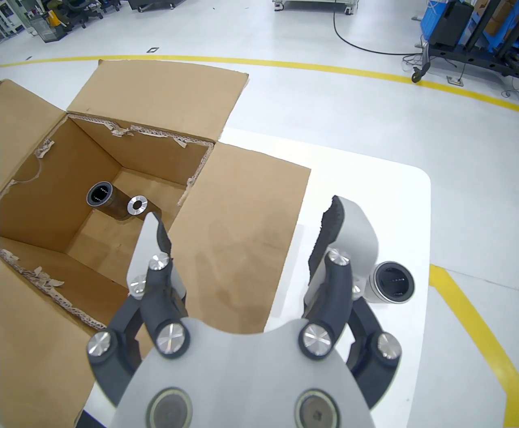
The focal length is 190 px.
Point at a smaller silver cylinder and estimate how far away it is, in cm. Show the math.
Position in the image: (390, 283)
Edge pixels: (388, 303), (390, 261)
Apparent span = sqrt((390 - 388)^2 + (303 - 261)^2) = 42 px
True span ≈ 5.0 cm
Depth = focal length * true span / apparent span = 190 * 5.0 / 42 = 22.6 cm
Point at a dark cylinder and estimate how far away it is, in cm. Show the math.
Position in the image: (103, 196)
Edge pixels: (104, 213), (117, 188)
Apparent span = sqrt((117 - 104)^2 + (213 - 188)^2) = 28 px
True span ≈ 5.0 cm
Depth = focal length * true span / apparent span = 190 * 5.0 / 28 = 33.9 cm
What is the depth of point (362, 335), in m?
0.067
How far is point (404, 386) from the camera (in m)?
0.232
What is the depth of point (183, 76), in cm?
28.3
